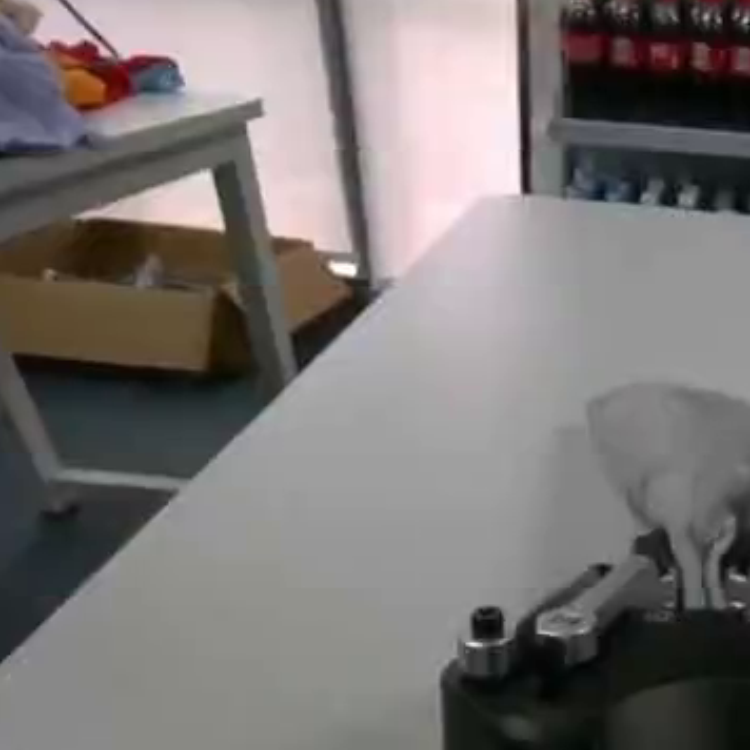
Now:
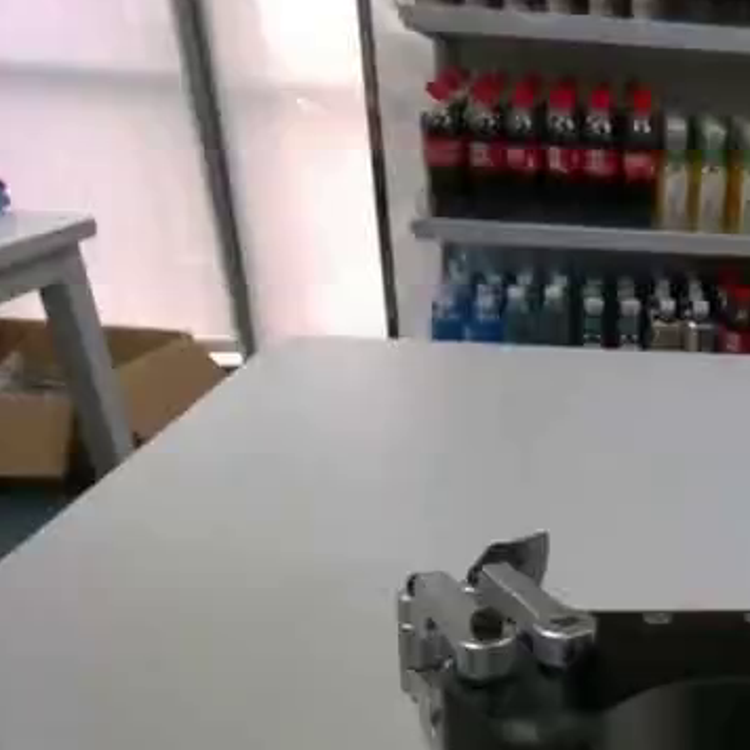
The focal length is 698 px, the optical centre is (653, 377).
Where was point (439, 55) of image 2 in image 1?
out of view
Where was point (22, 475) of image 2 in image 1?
[168, 367]
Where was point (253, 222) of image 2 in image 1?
[372, 131]
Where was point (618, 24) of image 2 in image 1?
out of view
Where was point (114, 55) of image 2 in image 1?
out of view
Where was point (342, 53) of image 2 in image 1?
out of view
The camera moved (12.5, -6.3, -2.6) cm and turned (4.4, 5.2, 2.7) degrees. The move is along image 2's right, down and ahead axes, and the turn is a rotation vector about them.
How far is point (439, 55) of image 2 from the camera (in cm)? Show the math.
In image 1: out of view, so can't triangulate
Depth ≈ 150.1 cm
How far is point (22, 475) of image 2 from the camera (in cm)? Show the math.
In image 1: (168, 367)
Lens distortion: small
With the camera's turn undone = (168, 367) rotated by (-4.4, -5.2, -2.7) degrees = (67, 448)
Shift in x = 67 - 22 = 45 px
Pixels from centre = 67 - 653 = -586 px
Depth = (focal length · move right - pixels from centre · move ahead) / shift = (698 · 12.5 - (-586) · (-2.6)) / 45 = (8725 - 1523.6) / 45 = 7201.4 / 45 = 160.0 cm
